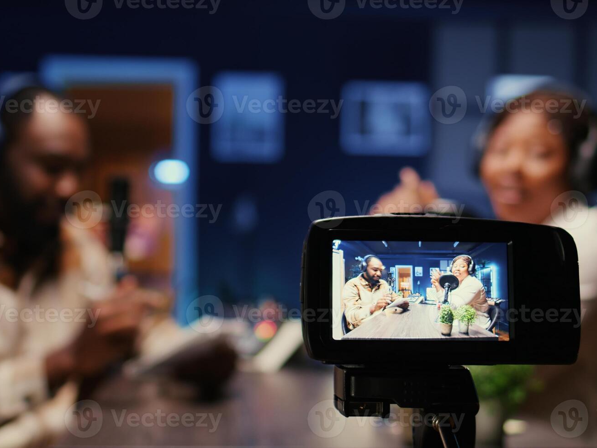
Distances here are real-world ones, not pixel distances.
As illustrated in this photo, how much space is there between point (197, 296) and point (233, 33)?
122 centimetres

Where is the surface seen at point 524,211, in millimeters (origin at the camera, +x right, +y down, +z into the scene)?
(1009, -56, 2567)

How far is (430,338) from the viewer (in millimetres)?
840

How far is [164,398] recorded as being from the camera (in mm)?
2452

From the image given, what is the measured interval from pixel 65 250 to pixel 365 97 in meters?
1.50

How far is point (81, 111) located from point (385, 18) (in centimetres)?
145

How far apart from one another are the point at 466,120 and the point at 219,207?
1.22 m

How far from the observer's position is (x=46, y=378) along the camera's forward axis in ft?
7.94

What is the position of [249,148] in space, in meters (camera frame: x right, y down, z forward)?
(-0.23, -0.35, 2.71)

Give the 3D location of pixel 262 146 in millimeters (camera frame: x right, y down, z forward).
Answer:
(-163, -358, 2716)

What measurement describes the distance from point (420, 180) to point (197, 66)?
1.16 metres

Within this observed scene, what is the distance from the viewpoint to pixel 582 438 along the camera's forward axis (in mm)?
2271

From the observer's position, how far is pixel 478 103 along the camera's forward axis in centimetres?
273

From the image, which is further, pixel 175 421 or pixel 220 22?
pixel 220 22

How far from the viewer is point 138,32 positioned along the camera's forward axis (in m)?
2.72

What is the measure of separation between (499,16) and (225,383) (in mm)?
2125

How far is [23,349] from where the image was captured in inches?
95.9

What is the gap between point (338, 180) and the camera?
2.71m

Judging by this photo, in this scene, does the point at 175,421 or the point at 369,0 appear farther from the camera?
the point at 369,0

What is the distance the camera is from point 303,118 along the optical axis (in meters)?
2.73
